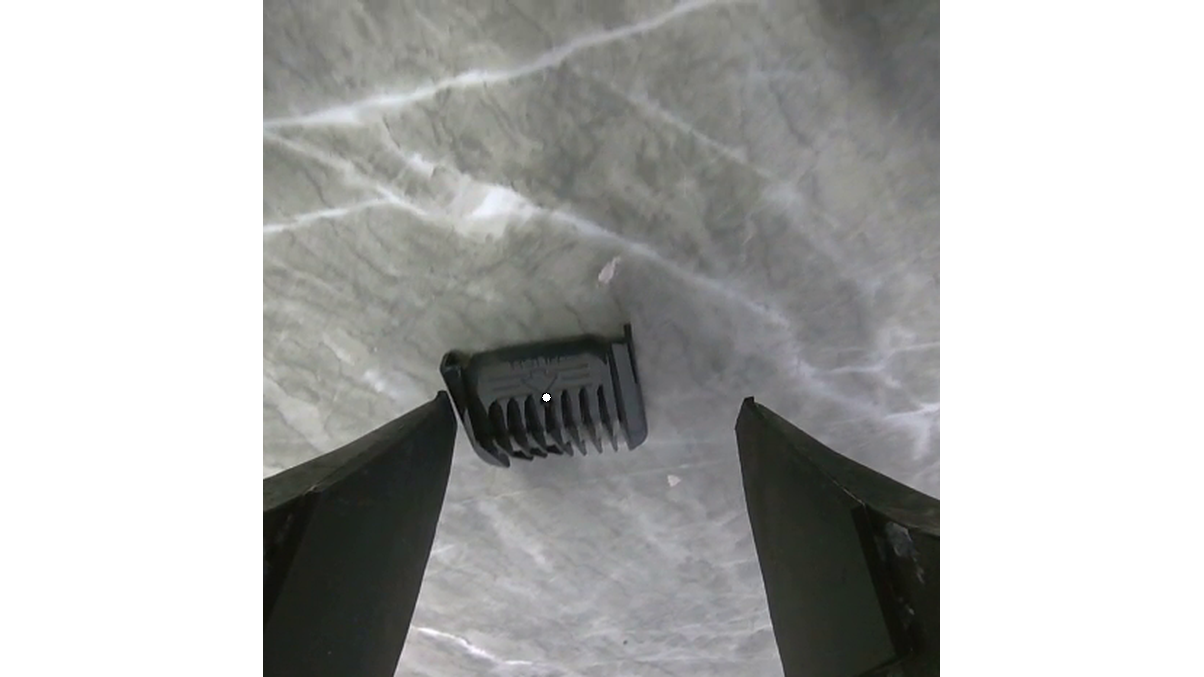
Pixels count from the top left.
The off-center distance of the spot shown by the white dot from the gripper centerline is 1.2cm left.
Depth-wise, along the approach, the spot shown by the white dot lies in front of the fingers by 0.6cm.
